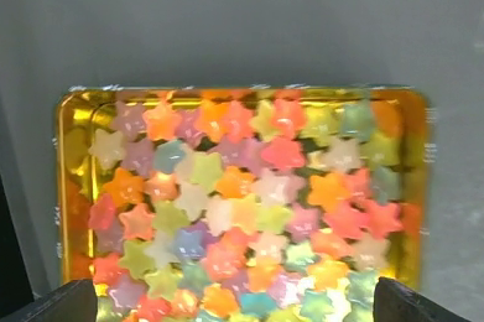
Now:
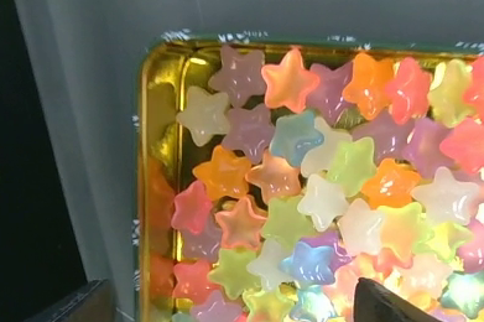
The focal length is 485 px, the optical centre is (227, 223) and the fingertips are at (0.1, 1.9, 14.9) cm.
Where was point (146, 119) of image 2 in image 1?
[65, 148]
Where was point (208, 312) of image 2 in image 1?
[119, 290]
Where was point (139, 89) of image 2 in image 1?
[56, 124]
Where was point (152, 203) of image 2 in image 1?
[71, 210]
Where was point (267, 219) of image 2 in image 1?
[155, 216]
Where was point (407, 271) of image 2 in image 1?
[257, 245]
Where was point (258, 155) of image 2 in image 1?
[146, 173]
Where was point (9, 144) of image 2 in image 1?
out of view
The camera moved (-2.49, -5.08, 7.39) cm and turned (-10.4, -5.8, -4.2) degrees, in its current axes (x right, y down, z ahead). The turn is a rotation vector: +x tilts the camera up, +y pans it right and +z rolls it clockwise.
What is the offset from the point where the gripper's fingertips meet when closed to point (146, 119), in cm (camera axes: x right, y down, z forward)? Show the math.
Same point in image 1: (65, 148)
Lens distortion: small
With the camera's turn undone = (65, 148) rotated by (10.4, 5.8, 4.2) degrees = (121, 47)
Disparity in y = 47 - 119 = -72 px
Pixels from centre = 47 - 223 = -176 px
Depth = (focal length * move down - pixels from centre * move ahead) / disparity = (485 * (-5.08) - (-176) * 7.39) / (-72) = (-2463.8 - (-1300.64)) / (-72) = -1163.16 / (-72) = 16.2 cm
Right of the camera = (x - centre x) * depth / focal length = (146 - 227) * 16.2 / 485 = -2.7 cm
Down from the camera = (y - centre y) * depth / focal length = (119 - 223) * 16.2 / 485 = -3.5 cm
Offset = (right, down, depth) - fingertips = (-2.7, -3.5, 16.2) - (0.1, 1.9, 14.9) = (-2.8, -5.4, 1.3) cm
Between the fingers? no
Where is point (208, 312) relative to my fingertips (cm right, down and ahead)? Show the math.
Same point in image 1: (119, 290)
Lens distortion: small
With the camera's turn undone = (119, 290) rotated by (10.4, 5.8, 4.2) degrees = (169, 195)
Disparity in y = 195 - 312 = -117 px
Pixels from centre = 195 - 223 = -28 px
Depth = (focal length * move down - pixels from centre * move ahead) / disparity = (485 * (-5.08) - (-28) * 7.39) / (-117) = (-2463.8 - (-206.92)) / (-117) = -2256.88 / (-117) = 19.3 cm
Right of the camera = (x - centre x) * depth / focal length = (208 - 227) * 19.3 / 485 = -0.8 cm
Down from the camera = (y - centre y) * depth / focal length = (312 - 223) * 19.3 / 485 = 3.5 cm
Offset = (right, down, depth) - fingertips = (-0.8, 3.5, 19.3) - (0.1, 1.9, 14.9) = (-0.9, 1.6, 4.4) cm
Between the fingers? no
